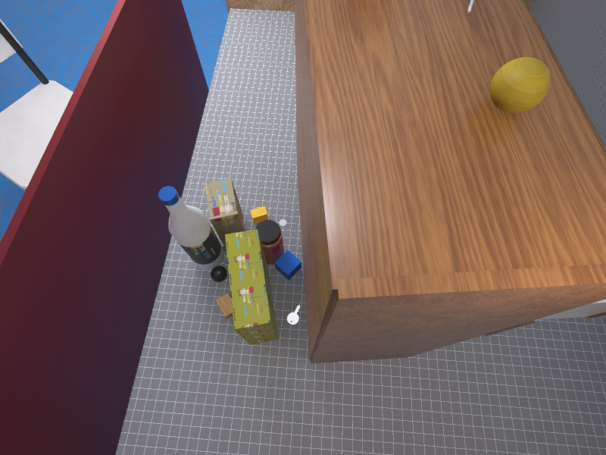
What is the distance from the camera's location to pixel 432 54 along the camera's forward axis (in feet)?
1.010

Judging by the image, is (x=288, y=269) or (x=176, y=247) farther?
(x=176, y=247)

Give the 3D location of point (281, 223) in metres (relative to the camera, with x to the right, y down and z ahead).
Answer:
(-0.057, -0.011, 0.897)

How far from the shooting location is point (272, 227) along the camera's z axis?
0.741 meters

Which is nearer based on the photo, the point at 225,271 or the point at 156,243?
the point at 225,271

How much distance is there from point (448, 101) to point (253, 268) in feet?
1.423

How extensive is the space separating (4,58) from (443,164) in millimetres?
1788

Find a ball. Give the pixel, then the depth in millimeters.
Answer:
[520,85], 248 millimeters

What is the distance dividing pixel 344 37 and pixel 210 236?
51.3 cm

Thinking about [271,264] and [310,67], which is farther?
[271,264]

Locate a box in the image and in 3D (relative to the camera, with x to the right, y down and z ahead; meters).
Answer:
(224, 208), at (-0.171, -0.040, 0.746)

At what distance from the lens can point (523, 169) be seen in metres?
0.256

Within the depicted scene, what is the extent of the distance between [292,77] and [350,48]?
0.885m

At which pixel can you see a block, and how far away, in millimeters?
[288, 265], 804 millimeters

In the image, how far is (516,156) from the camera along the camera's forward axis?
10.26 inches

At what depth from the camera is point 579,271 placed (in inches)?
8.72

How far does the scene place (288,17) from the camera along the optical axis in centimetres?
125.7

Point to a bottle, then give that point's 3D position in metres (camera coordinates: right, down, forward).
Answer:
(192, 230), at (-0.216, 0.007, 0.667)

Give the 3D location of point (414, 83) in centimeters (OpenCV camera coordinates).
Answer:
(9.6, -12.3, 29.3)

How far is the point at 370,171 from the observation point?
10.00 inches

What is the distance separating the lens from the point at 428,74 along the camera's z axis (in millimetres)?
297
